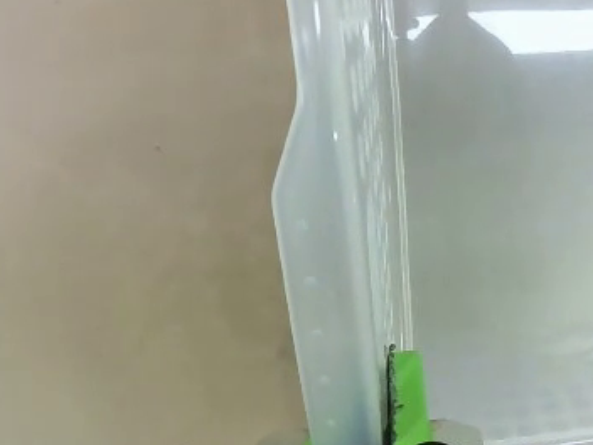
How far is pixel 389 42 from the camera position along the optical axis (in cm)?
17.8

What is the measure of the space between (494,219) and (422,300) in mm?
38

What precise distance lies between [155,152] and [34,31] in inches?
2.28

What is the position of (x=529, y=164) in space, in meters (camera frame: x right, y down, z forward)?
(0.075, -0.019, 0.186)

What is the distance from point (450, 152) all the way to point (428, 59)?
0.099 feet

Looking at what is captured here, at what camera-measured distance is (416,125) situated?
0.611 feet

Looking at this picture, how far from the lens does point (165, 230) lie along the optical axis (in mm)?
203

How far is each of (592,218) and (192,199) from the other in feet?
0.44

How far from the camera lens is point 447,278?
0.666 feet

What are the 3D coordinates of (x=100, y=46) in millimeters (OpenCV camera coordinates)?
(-63, -55, 182)

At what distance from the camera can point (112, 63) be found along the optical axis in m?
0.18

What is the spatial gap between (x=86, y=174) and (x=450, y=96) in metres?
0.12

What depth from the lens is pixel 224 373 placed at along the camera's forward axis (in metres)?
0.22

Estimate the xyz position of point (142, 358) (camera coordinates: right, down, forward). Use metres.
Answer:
(-0.058, 0.050, 0.220)

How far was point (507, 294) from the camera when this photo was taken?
20.2cm

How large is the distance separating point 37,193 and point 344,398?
0.14m

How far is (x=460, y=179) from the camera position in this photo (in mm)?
190

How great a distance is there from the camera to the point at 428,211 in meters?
0.20
